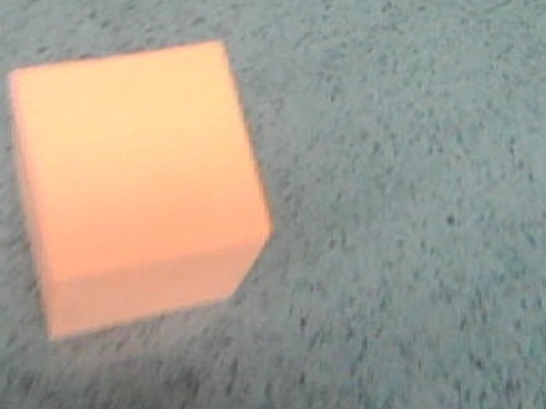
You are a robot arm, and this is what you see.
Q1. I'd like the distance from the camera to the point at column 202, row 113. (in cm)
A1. 25.1

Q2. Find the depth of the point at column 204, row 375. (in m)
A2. 0.287

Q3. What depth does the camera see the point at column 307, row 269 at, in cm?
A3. 30.9

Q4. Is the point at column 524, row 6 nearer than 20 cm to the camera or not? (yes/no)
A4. no

